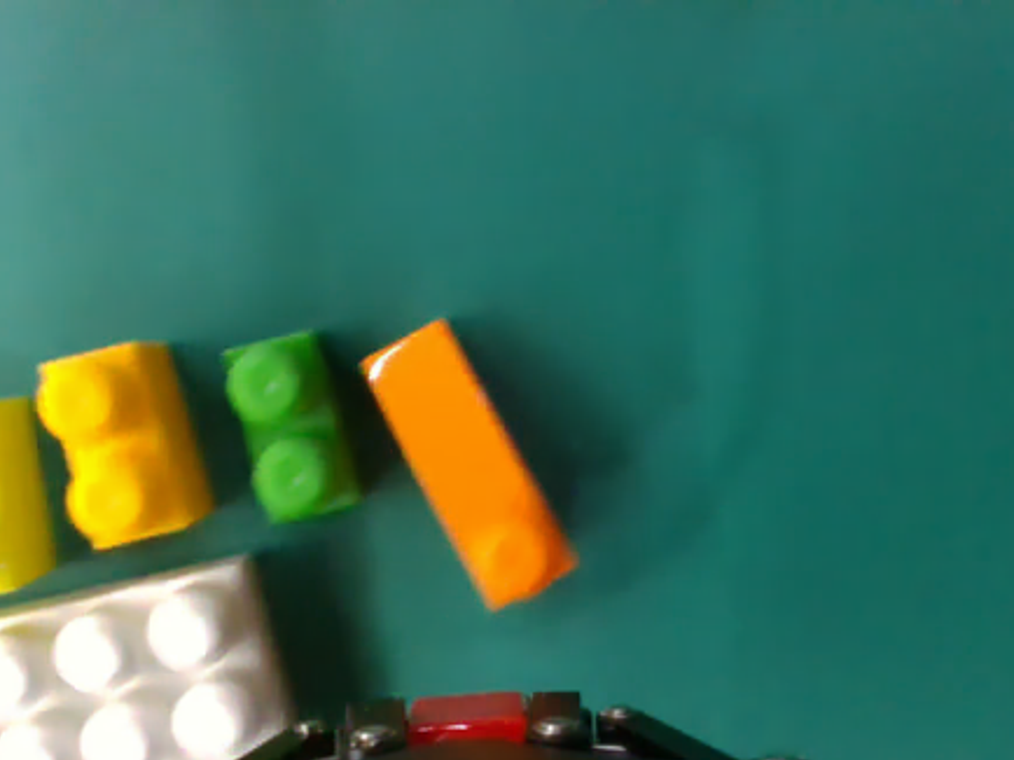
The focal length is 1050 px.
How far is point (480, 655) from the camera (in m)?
0.392
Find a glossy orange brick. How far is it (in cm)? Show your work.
Position in the image: (468, 459)
Endpoints: (398, 339), (539, 593)
Apparent size = √((539 - 398)² + (593 - 339)²) = 291 px
Physical size ≈ 9.9 cm
Depth = focal length · physical size / apparent size = 1050 · 9.9 / 291 = 35.7 cm
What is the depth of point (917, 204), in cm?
37.9
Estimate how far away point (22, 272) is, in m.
0.379
